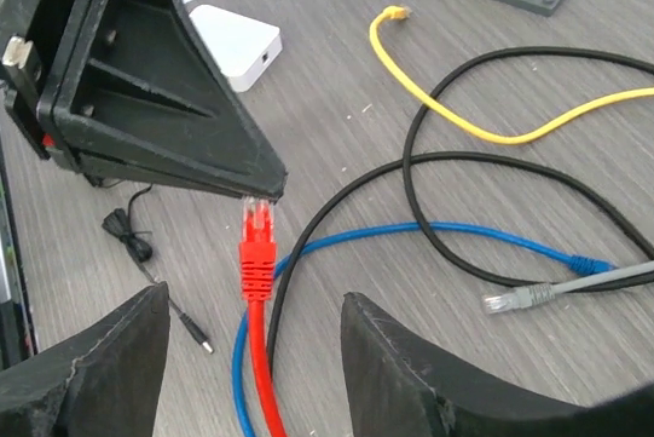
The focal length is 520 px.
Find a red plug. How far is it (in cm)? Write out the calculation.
Position in the image: (258, 248)
Edge pixels: (257, 200), (257, 300)
Size in the image = 300 - 200 = 100 px
True size: about 3.8 cm
Depth = focal length * true size / size in the image = 520 * 3.8 / 100 = 19.8 cm
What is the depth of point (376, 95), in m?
0.47
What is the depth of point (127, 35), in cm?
19.1
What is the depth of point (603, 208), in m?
0.37
